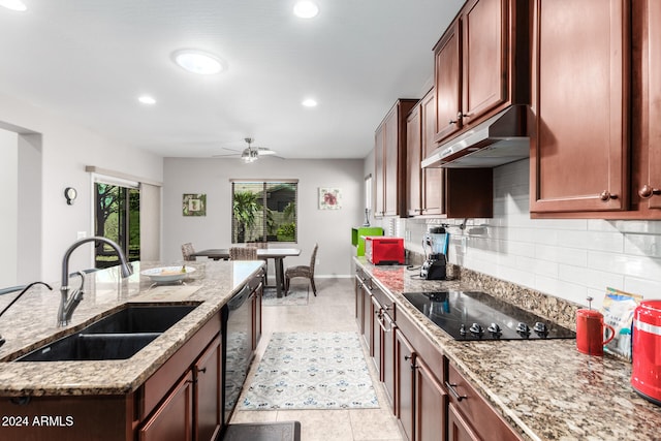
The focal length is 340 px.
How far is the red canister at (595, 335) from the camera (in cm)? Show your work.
Endpoints: (595, 310), (595, 356)
True size ≈ 15.3 cm
Size in pixels = 356 − 310 = 46 px
Distance = focal length × true size / size in pixels = 340 × 15.3 / 46 = 113.1 cm
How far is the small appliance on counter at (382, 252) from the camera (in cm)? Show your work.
Endpoints: (365, 250), (404, 250)
True size ≈ 38.3 cm
Size in pixels = 404 − 365 = 39 px
Distance = focal length × true size / size in pixels = 340 × 38.3 / 39 = 333.9 cm
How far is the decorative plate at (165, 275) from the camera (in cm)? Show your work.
Endpoints: (142, 275), (195, 270)
True size ≈ 36.8 cm
Size in pixels = √((195 − 142)² + (275 − 270)²) = 53 px
Distance = focal length × true size / size in pixels = 340 × 36.8 / 53 = 236.1 cm
